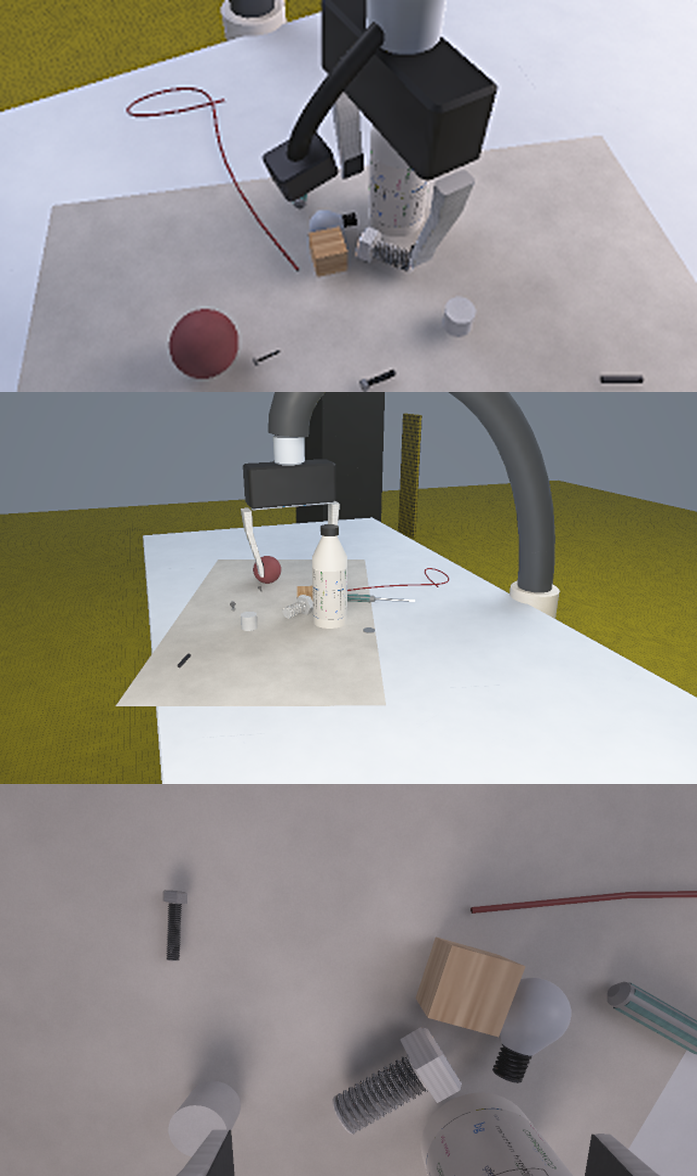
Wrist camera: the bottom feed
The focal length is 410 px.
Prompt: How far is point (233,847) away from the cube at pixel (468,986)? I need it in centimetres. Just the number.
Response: 11.8

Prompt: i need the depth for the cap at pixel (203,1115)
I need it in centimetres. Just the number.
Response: 18.1

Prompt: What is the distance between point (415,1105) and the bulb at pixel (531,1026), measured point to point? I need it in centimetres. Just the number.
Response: 7.3

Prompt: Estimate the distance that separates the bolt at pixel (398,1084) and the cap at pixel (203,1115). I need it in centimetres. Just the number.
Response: 8.8

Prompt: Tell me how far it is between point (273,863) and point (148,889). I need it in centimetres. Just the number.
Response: 5.8

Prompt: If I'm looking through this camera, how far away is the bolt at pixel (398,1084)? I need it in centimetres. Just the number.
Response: 18.0

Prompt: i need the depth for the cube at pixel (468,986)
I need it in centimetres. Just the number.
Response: 16.2

